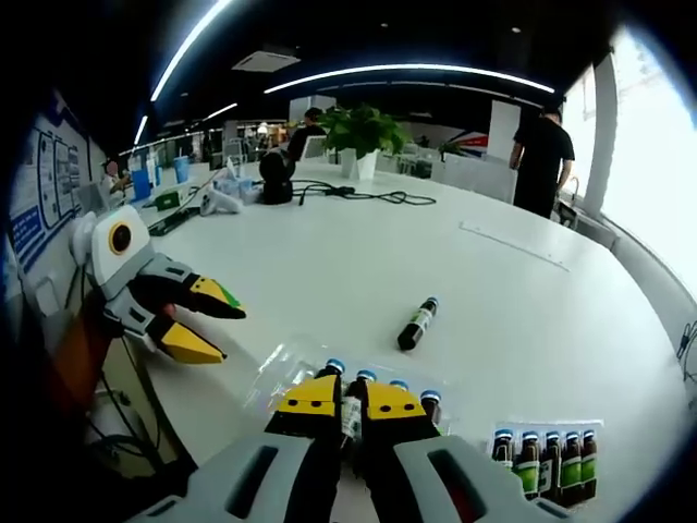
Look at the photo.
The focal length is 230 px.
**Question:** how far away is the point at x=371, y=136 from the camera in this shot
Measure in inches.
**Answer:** About 28.9 in from the camera.

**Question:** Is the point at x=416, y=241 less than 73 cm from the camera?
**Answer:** Yes

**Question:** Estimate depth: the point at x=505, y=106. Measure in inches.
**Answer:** It's 138.0 in away.

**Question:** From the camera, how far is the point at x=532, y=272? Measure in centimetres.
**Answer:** Looks like 32.9 cm.

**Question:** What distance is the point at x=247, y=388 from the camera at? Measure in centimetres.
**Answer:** The depth is 14.4 cm.

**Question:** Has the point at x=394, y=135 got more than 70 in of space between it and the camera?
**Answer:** No

